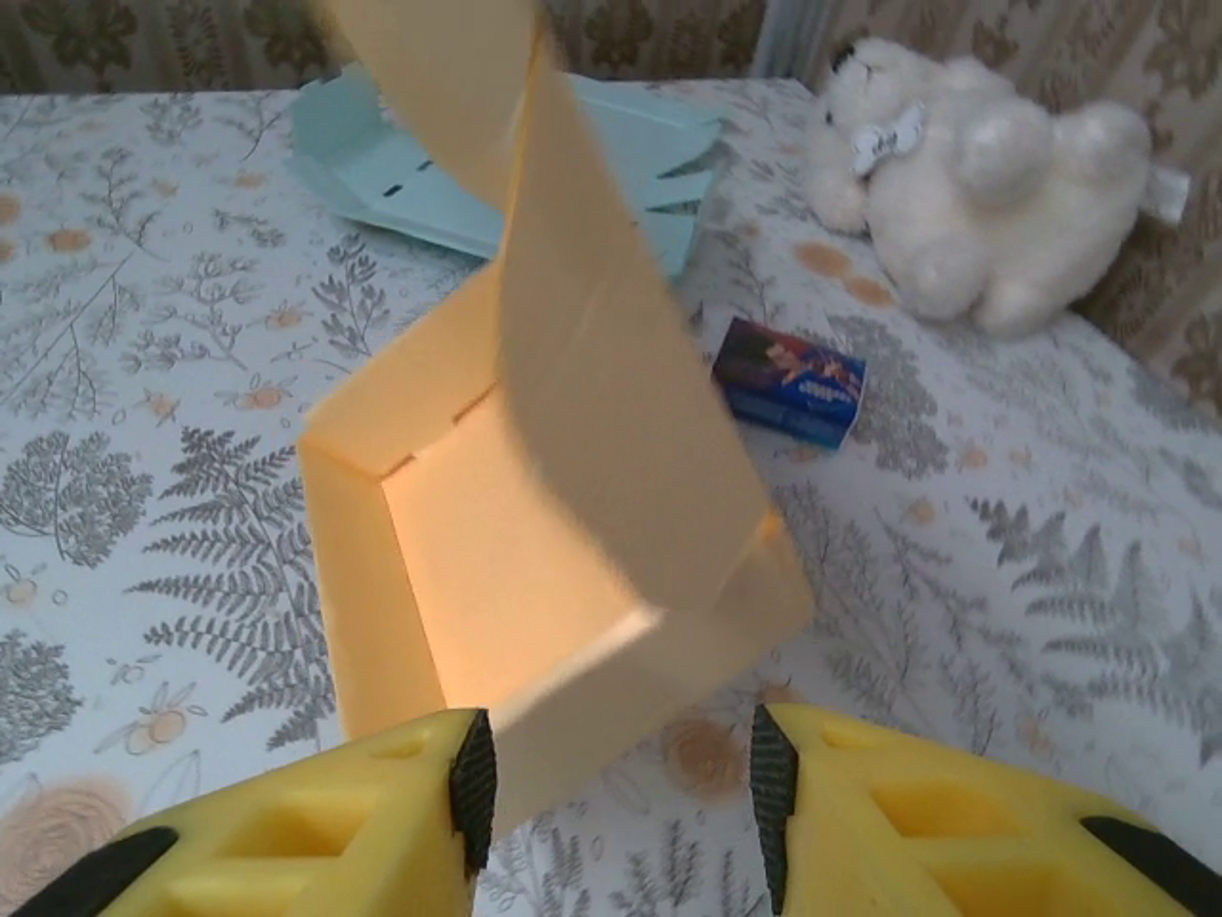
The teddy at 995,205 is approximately 209 mm in width.
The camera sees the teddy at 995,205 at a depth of 409 mm.
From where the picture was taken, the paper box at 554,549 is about 218 mm away.
